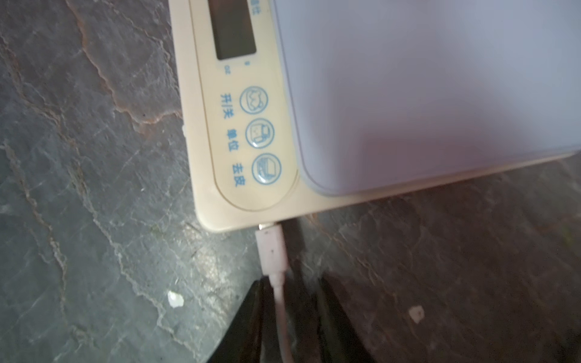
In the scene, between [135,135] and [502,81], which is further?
[135,135]

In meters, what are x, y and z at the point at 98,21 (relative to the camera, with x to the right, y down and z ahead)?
(-0.109, -0.084, 0.118)

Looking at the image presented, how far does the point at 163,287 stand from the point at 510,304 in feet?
0.547

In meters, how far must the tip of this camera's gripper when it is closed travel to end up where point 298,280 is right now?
0.008

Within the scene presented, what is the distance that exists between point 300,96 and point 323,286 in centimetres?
8.0

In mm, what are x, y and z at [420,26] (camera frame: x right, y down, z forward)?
(59, -62, 90)

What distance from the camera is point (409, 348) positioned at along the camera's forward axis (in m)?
0.095

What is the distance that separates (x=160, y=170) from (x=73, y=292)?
0.227 ft

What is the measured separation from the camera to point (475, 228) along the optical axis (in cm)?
10.1

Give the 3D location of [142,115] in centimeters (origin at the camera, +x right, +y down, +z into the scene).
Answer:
(-7.9, -3.2, 11.1)

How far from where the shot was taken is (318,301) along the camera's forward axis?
0.309 ft

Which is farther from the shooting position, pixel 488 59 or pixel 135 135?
pixel 135 135

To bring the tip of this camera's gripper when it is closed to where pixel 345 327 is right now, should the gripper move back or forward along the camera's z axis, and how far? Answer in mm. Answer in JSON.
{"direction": "back", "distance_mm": 27}

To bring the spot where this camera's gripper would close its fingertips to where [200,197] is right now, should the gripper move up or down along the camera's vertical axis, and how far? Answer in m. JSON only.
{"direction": "up", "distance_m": 0.043}

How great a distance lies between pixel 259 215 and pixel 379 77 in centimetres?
7.4

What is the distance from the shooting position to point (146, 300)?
0.099 m

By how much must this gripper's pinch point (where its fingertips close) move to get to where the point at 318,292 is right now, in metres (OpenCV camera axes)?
(0.014, -0.001, 0.000)

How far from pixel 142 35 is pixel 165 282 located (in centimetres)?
12.8

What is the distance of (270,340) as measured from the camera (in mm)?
96

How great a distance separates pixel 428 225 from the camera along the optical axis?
0.102 metres

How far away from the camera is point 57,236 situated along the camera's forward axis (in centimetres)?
10.4

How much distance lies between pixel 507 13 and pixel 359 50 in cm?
7.1

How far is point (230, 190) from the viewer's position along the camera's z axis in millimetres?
86

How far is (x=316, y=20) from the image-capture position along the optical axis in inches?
3.49
